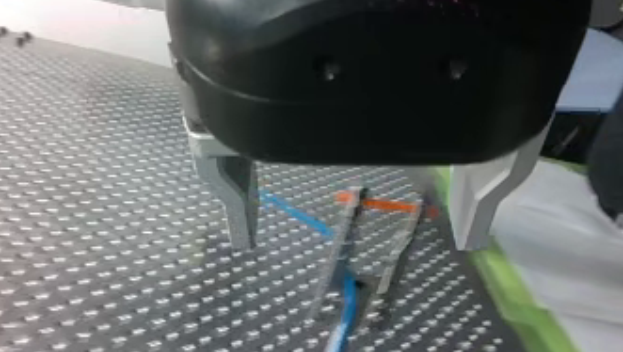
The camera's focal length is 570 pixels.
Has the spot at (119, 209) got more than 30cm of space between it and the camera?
yes
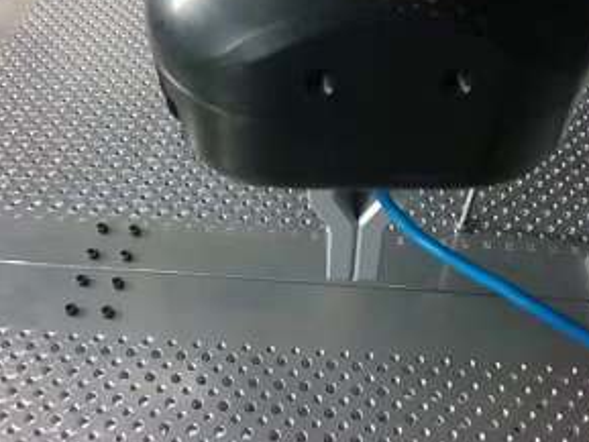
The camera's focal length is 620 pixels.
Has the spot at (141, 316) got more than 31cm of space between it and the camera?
yes
